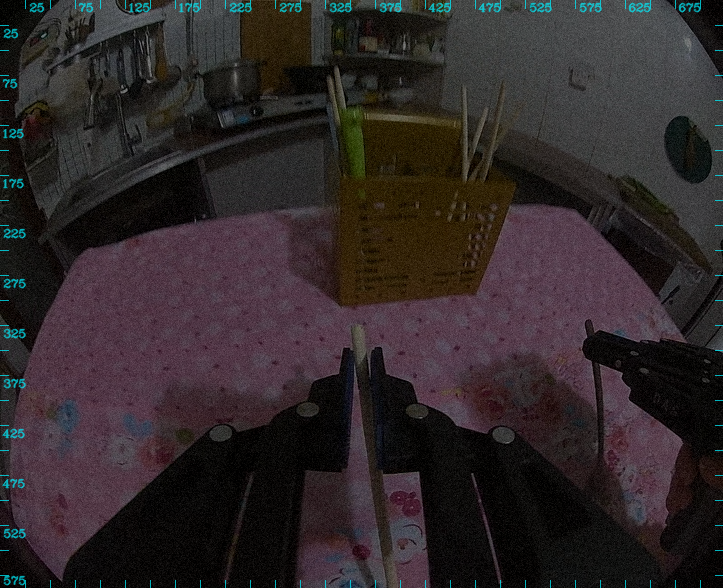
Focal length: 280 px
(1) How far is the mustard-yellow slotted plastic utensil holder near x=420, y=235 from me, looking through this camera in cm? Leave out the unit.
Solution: 22.5
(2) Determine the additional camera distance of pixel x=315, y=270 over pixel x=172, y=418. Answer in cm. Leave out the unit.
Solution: 13.4
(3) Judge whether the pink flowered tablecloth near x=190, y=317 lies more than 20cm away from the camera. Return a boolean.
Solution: True
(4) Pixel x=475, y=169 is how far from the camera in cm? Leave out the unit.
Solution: 24.5
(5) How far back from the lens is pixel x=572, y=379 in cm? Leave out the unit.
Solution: 21.0
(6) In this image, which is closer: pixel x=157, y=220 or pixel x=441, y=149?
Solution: pixel x=441, y=149
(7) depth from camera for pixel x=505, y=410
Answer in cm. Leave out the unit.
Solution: 19.3
